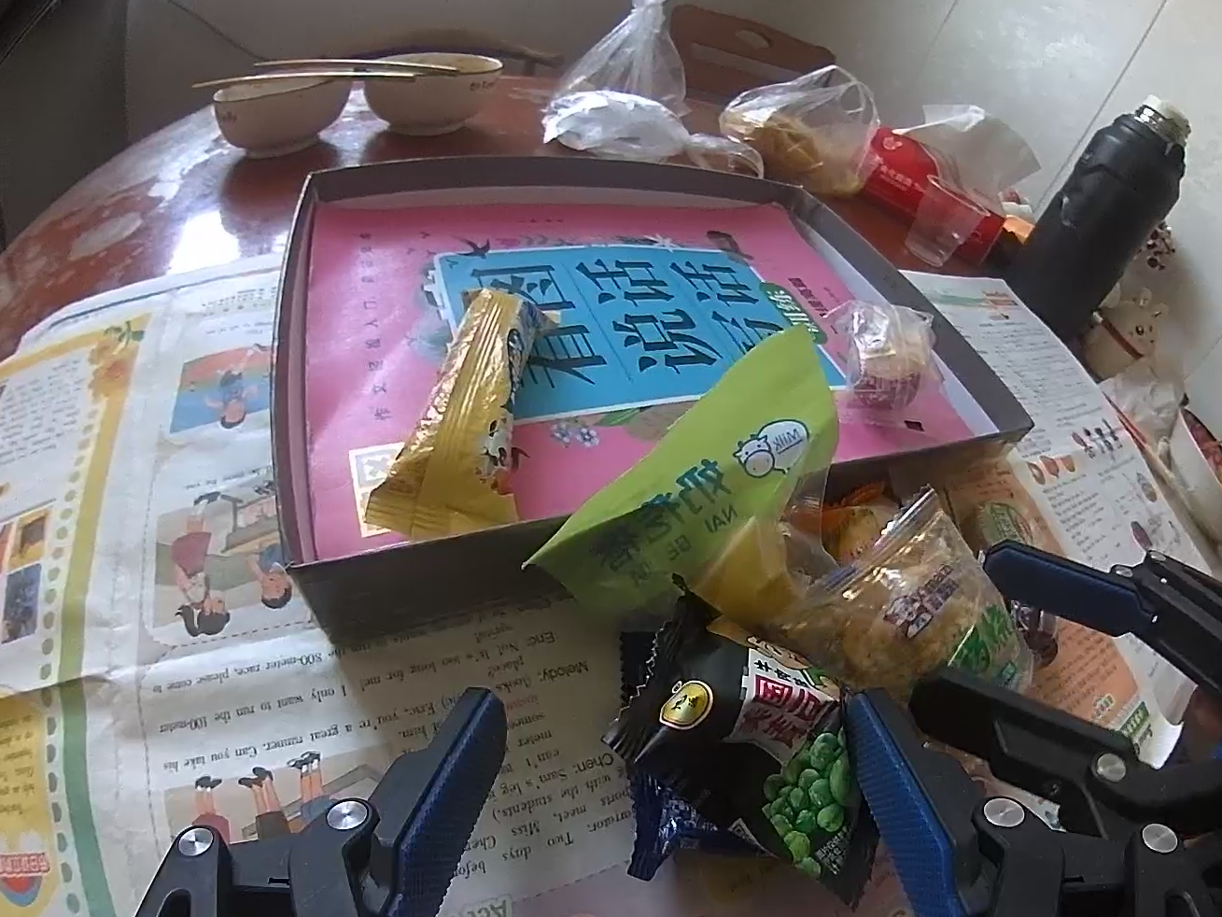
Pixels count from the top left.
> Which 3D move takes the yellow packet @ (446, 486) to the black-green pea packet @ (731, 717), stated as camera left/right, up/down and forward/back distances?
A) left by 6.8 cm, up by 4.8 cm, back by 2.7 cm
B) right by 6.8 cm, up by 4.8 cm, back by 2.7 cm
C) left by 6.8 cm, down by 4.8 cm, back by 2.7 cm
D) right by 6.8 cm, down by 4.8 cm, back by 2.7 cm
D) right by 6.8 cm, down by 4.8 cm, back by 2.7 cm
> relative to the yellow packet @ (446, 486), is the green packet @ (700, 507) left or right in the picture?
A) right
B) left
A) right
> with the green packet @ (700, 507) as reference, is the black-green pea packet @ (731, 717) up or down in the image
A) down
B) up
A) down
